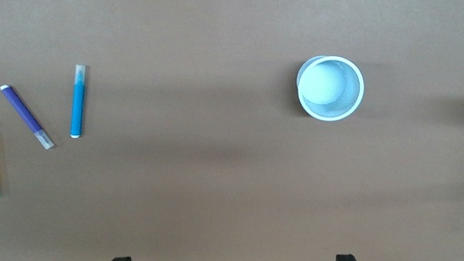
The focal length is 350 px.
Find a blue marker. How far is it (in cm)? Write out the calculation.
Location: (80, 68)
Endpoints: (75, 137), (80, 65)
Apparent span = √((80 − 75)² + (137 − 65)²) = 72 px
Physical span ≈ 12.8 cm
Depth = focal length × physical span / apparent span = 350 × 12.8 / 72 = 62.2 cm
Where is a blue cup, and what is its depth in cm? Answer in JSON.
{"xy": [329, 80], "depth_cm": 55.9}
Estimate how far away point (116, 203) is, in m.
0.657
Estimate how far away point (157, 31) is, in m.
0.564
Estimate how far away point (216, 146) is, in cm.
61.0
